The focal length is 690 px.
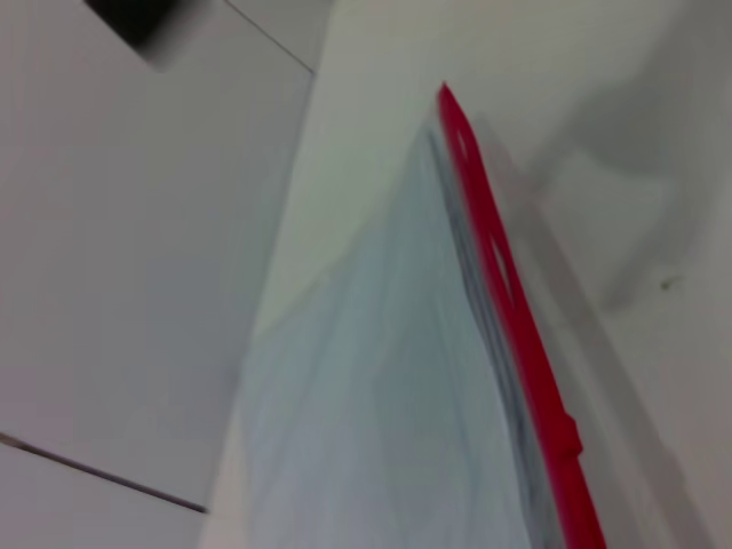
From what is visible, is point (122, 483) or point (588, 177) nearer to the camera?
point (588, 177)

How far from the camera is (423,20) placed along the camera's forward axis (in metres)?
0.487

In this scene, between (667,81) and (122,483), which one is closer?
(667,81)

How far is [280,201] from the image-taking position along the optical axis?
0.524m

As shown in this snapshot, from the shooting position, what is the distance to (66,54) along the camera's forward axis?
447mm

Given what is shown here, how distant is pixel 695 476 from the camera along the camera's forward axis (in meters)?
0.184

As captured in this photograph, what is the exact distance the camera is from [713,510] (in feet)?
0.580

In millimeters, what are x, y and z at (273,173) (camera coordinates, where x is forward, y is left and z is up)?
(529, 64, 79)

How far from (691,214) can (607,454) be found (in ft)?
0.269

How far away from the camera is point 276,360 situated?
42.2cm

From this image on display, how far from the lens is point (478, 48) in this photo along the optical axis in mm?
401

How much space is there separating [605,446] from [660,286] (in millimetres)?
54

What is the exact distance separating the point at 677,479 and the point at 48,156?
374 millimetres

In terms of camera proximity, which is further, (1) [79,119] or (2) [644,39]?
(1) [79,119]

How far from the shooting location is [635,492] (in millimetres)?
196

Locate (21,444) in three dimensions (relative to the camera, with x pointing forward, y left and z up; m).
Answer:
(0.359, 0.172, -0.085)

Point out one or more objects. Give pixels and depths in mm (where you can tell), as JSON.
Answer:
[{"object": "zipper", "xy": [515, 321]}, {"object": "bag", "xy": [378, 413], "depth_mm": 316}]

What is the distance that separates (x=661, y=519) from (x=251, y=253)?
349 mm
